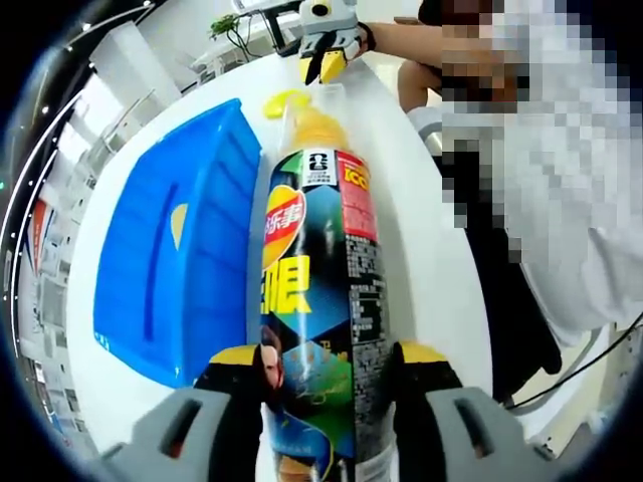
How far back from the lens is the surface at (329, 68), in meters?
0.176 meters
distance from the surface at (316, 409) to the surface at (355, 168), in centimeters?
11.9 centimeters
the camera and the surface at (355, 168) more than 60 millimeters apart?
yes
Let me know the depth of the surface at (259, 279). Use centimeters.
15.8 centimeters
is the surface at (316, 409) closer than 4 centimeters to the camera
no
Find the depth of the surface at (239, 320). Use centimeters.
13.8 centimeters
